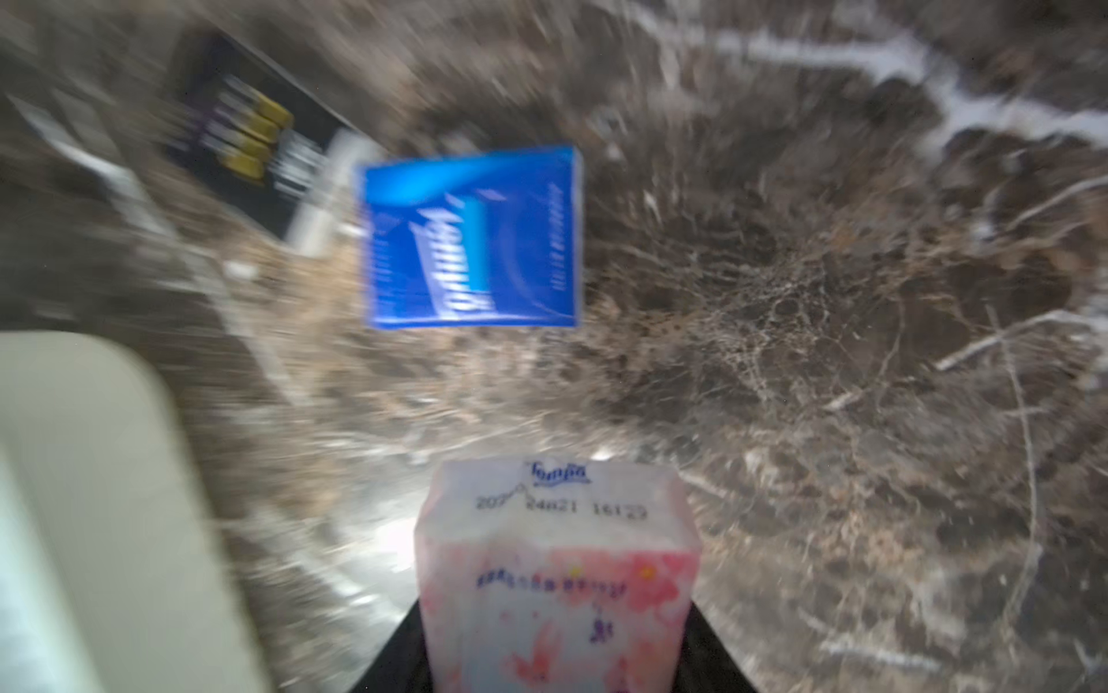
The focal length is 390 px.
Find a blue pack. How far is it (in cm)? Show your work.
Position in the image: (475, 222)
Opposite edges: (366, 239), (580, 236)
Span in pixels = √((580 - 366)² + (239 - 236)²) = 214 px
Actual span ≈ 7.4 cm
Distance from the camera = focal length · actual span / span in pixels = 390 · 7.4 / 214 = 13.5 cm
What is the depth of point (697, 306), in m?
0.151
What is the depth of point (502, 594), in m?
0.062
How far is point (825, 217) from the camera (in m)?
0.140
